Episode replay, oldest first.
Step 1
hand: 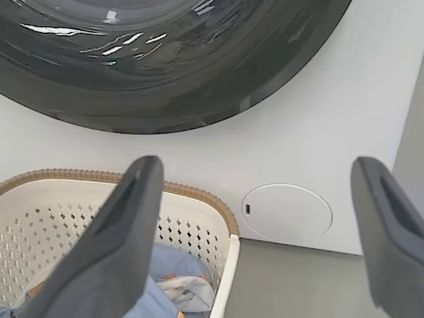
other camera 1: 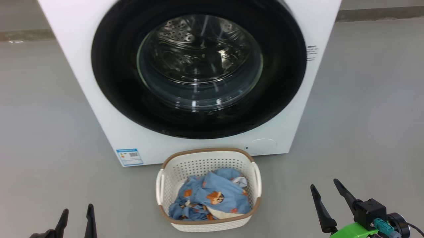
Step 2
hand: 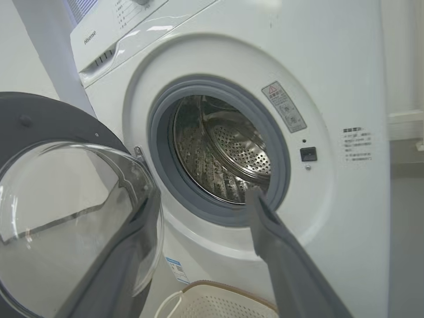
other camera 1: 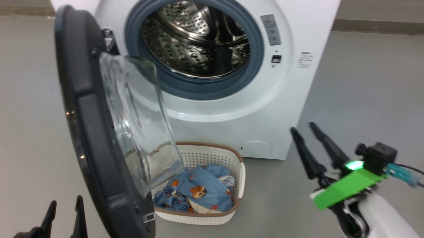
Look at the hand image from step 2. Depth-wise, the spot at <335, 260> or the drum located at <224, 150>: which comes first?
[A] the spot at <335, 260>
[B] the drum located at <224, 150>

[A] the spot at <335, 260>

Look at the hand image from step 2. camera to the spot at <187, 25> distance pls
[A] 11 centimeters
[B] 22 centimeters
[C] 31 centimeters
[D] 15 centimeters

[C] 31 centimeters

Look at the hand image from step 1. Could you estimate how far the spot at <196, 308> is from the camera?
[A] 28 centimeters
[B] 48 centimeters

[B] 48 centimeters

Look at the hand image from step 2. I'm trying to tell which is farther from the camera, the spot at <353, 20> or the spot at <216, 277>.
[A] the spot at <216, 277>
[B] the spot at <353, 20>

[A] the spot at <216, 277>

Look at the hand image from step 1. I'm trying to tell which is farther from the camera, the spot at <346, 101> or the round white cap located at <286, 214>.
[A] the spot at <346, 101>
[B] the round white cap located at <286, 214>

[B] the round white cap located at <286, 214>

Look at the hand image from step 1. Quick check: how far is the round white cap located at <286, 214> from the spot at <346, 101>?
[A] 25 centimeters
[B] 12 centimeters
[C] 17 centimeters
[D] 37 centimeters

[C] 17 centimeters

